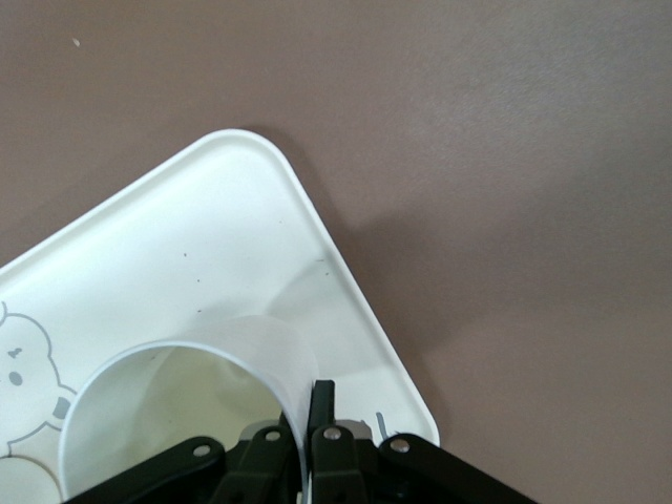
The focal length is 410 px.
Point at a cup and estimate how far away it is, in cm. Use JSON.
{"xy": [213, 380], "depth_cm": 20.7}
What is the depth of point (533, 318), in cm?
21.7
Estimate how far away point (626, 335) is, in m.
0.214
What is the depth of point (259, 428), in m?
0.123
